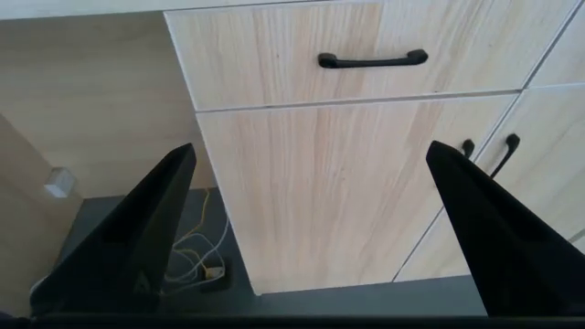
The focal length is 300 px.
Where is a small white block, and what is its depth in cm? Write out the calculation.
Position in the image: (59, 183)
Edges: (54, 196), (67, 168)
Size in pixels = sqrt((67 - 54)^2 + (196 - 168)^2) = 31 px
Actual size: about 12.0 cm
Distance from the camera = focal length * actual size / size in pixels = 300 * 12.0 / 31 = 116.1 cm
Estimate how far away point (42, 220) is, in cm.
111.7
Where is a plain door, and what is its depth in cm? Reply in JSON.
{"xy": [330, 191], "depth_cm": 62.5}
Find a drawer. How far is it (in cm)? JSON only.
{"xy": [273, 55], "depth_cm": 33.9}
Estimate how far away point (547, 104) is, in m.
0.50
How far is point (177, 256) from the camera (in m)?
1.15
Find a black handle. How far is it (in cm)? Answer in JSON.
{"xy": [374, 60], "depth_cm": 36.3}
